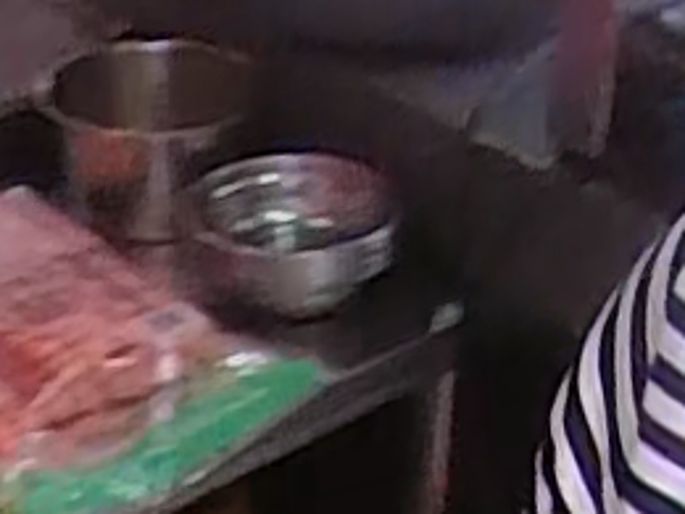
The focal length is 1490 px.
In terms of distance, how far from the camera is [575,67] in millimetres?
1018

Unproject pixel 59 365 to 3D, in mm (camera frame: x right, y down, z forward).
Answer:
(-186, 71, 971)

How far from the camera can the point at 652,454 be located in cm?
25.9

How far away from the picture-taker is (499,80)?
110.4cm

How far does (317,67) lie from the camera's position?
122.7cm

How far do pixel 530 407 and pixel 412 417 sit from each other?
181 mm

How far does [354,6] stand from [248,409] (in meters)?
0.401

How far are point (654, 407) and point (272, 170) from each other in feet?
2.992

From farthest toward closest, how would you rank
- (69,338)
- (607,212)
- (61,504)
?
(607,212)
(69,338)
(61,504)

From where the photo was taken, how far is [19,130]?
121.9 cm

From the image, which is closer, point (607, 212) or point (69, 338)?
point (69, 338)

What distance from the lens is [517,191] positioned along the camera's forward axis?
1063 mm

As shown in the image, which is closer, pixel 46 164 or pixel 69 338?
pixel 69 338

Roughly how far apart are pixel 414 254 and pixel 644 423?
81.8 centimetres

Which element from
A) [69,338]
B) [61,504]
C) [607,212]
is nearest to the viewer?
[61,504]

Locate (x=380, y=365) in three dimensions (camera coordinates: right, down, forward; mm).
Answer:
(27, 78, 1076)

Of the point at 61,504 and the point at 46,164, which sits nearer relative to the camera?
the point at 61,504

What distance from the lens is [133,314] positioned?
1.011 m

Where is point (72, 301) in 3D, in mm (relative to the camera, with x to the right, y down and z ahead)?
(-188, 31, 1031)

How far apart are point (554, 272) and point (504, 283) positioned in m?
0.049

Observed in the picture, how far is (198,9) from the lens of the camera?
1.220 metres

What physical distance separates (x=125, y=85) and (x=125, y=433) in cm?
42.9

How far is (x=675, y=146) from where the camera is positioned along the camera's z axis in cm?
107.3
